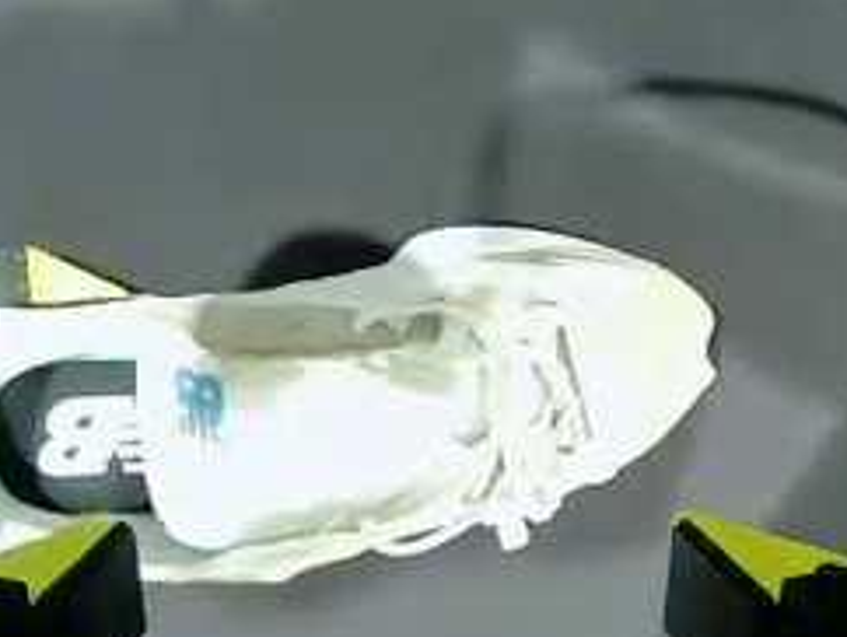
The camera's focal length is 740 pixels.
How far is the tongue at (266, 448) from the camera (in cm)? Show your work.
Real span ≈ 9.4 cm
Edge pixels: (145, 450), (467, 445)
Span in the image = √((467 - 145)² + (450 - 445)²) = 322 px
Depth = focal length × real span / span in the image = 740 × 9.4 / 322 = 21.6 cm
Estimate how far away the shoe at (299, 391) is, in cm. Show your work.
Real span ≈ 8.1 cm
Edge pixels: (286, 289), (323, 563)
Span in the image = √((323 - 286)² + (563 - 289)²) = 276 px
Depth = focal length × real span / span in the image = 740 × 8.1 / 276 = 21.7 cm
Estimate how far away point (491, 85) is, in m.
0.301
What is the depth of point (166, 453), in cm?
19.2
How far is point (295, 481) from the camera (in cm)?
20.1
